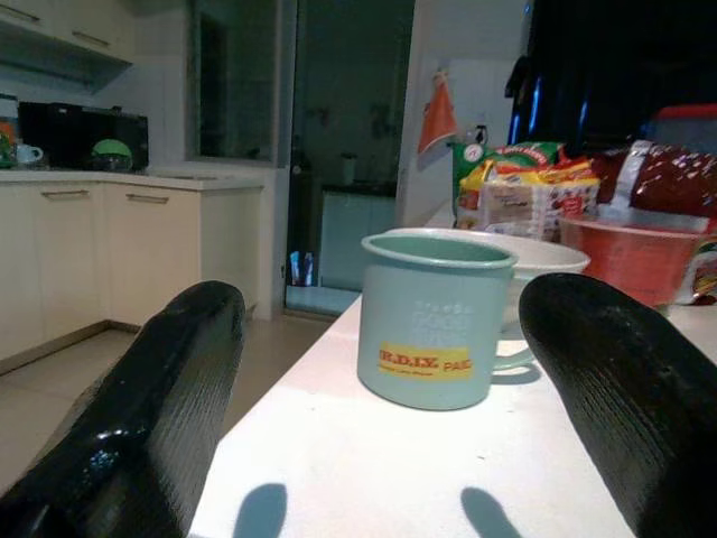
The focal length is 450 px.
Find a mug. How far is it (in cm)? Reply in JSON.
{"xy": [435, 323], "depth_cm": 22.5}
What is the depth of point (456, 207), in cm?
63.4
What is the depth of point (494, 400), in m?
0.254
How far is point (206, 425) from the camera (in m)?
0.077
